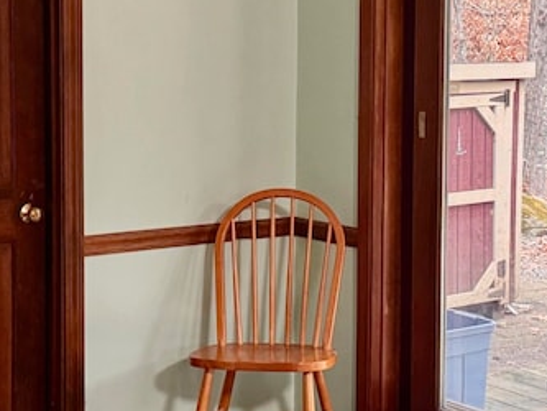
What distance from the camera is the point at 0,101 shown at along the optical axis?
12.1 ft

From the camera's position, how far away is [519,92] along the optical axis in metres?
3.60

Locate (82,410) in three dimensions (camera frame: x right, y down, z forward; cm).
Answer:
(-59, 63, 386)

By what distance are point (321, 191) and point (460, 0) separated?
824 mm

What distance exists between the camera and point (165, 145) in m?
3.93

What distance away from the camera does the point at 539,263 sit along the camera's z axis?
3.59m

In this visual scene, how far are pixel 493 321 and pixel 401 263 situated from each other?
1.32ft

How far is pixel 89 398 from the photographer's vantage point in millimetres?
3887

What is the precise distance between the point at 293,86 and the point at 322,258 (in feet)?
1.95

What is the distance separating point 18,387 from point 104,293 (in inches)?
15.1

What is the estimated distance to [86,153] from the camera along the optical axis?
3.76 meters

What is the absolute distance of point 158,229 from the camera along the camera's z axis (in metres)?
3.94

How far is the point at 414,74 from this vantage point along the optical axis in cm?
390

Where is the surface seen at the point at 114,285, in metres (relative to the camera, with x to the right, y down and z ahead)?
(-0.50, 0.25, 3.88)

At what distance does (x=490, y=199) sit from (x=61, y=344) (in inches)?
54.2

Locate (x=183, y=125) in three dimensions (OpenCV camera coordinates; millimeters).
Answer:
(-290, -256, 3961)

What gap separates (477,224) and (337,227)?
17.5 inches

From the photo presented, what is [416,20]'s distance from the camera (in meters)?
3.86
